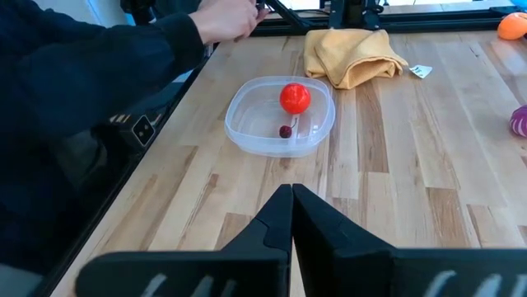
Q1. Suppose you drive the end effector forward by 0.5 m. Would you still come up short of the small cherry? Reply YES or NO.
A1. NO

Q2. What is the separation between the fingertips and the red round fruit seen at 295,96 (meters)? Leave out the unit.
A2. 0.365

Q3. Is the arm lined up on the small cherry, give or take 0.03 m? Reply YES or NO.
A3. NO

